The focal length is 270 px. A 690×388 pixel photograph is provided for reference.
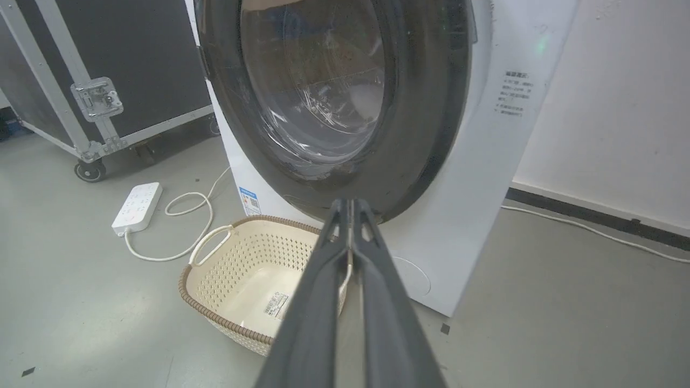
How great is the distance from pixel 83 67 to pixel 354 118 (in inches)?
37.22

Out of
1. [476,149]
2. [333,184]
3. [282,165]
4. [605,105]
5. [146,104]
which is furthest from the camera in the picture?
[146,104]

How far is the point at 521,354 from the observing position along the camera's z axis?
1.641 feet

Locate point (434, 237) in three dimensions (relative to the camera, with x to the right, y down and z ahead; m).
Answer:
(0.155, 0.077, 0.446)

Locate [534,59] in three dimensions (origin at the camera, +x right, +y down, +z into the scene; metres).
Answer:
(0.192, -0.134, 0.256)

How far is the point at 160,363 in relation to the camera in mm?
501

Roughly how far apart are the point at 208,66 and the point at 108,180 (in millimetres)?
955

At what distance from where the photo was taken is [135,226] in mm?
801

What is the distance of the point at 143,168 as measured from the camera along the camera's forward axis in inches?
44.86

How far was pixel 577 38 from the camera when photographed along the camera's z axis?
592mm

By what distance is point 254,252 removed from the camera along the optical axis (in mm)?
650

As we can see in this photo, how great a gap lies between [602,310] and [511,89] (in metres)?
0.617

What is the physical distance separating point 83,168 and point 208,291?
933mm

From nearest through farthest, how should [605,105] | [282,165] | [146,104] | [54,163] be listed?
[282,165] → [605,105] → [146,104] → [54,163]

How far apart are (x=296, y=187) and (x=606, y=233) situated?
89.6 cm

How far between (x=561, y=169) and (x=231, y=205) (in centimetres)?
103.6

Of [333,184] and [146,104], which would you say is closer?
[333,184]

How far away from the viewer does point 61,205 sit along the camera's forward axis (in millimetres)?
939

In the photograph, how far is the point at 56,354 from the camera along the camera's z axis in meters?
0.510

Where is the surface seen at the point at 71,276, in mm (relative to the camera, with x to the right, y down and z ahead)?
(-728, 226, 671)

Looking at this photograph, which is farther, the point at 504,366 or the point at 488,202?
the point at 504,366

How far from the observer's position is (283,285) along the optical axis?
0.634 metres

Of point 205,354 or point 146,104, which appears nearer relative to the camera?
point 205,354
